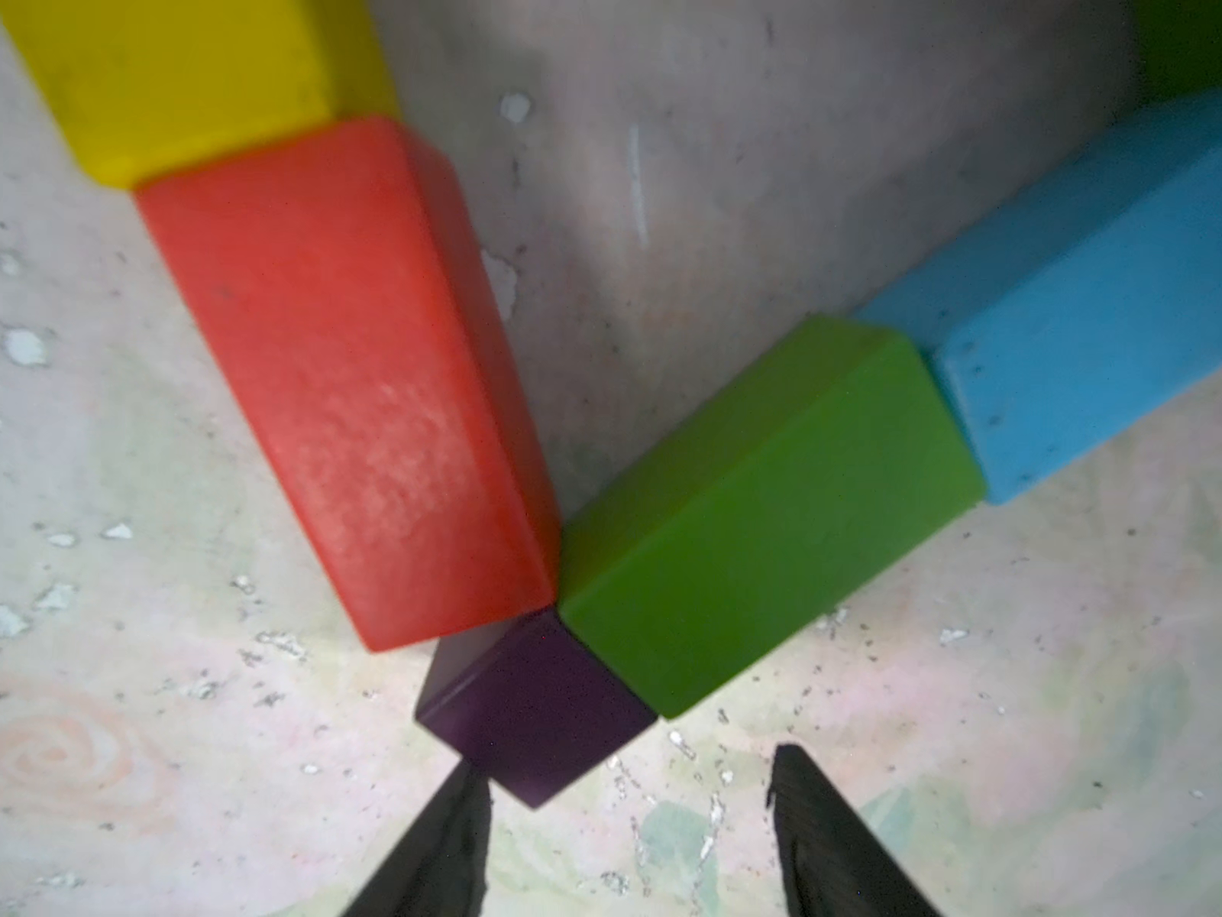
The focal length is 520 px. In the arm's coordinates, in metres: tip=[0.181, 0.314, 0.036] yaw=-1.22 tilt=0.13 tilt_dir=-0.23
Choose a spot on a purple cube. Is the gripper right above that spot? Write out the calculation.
Purple cube: pixel (535, 706)
Going straight down, the gripper lands at: (612, 667)
Offset right in the picture ≈ -0.014 m
Offset up in the picture ≈ 0.017 m (measured parallel to the ground, though from here the point appears below the landing spot)
Picture right, in the arm's axes = (cos(yaw), sin(yaw)) = (cos(-1.22), sin(-1.22)) = (0.344, -0.939)
Picture up, in the arm's axes = (-sin(yaw), cos(yaw)) = (0.939, 0.344)
Move = offset right × picture right + offset up × picture up = -0.014 × (0.344, -0.939) + 0.017 × (0.939, 0.344) = (0.011, 0.019) m
New position = tip + move = (0.181, 0.314) + (0.011, 0.019) = (0.192, 0.333) m
Distance to move = √(0.011² + 0.019²) = 0.022 m
Lined up (within 0.02 m)? 0.022 ≥ 0.02, so no
